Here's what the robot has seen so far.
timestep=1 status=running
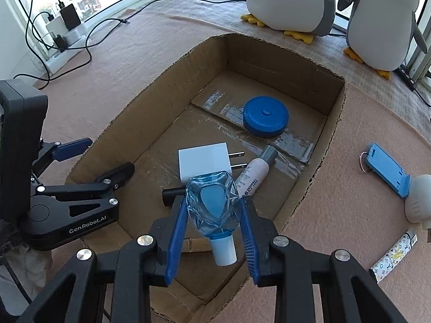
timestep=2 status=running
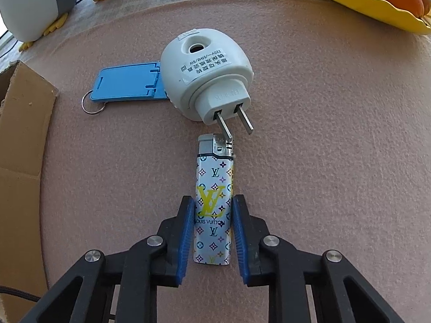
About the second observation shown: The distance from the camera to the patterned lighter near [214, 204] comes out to one hundred thirteen millimetres.
